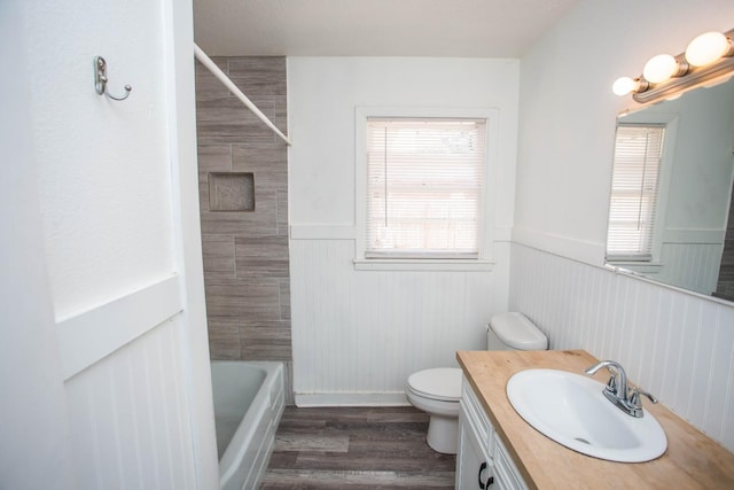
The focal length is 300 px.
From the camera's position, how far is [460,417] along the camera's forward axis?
1.36 metres

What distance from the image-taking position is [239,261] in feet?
7.11

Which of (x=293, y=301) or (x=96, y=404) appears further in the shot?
(x=293, y=301)

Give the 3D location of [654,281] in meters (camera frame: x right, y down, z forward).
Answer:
(1.01, 0.13, 1.06)

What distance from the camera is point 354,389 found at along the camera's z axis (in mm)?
2258

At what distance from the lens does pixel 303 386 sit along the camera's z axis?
2.26 m

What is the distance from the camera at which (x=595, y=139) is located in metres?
1.34

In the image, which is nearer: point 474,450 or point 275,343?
point 474,450

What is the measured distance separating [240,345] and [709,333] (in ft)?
7.92

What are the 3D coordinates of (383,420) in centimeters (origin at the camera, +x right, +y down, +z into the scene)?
(12, 123, 210)

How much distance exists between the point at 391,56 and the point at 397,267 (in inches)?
56.7

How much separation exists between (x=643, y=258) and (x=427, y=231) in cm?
124

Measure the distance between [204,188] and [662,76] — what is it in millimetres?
2387

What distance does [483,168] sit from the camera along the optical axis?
2.12m

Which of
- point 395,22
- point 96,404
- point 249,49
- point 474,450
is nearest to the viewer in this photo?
point 96,404

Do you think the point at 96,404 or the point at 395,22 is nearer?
the point at 96,404

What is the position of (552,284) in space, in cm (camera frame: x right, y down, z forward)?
(103, 22, 167)

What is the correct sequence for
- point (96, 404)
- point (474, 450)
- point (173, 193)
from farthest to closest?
point (474, 450), point (173, 193), point (96, 404)

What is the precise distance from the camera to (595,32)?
1344 millimetres

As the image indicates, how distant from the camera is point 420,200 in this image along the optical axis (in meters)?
2.17

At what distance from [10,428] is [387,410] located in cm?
216

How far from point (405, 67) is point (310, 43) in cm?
64

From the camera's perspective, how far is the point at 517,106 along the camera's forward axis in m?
2.05
